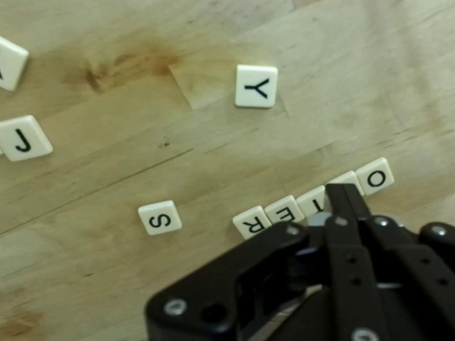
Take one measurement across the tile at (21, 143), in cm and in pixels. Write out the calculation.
Actual size ≈ 2.0 cm
Endpoints: (16, 118), (25, 159)
Size in the image = √((25 - 16)² + (159 - 118)²) = 42 px
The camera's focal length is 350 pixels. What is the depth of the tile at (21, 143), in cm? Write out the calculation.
Distance from the camera = focal length × actual size / size in the image = 350 × 2.0 / 42 = 16.7 cm
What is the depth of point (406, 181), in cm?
21.0
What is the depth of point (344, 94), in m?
0.17
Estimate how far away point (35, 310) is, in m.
0.22
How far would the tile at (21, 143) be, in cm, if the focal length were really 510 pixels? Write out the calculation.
Distance from the camera = focal length × actual size / size in the image = 510 × 2.0 / 42 = 24.3 cm
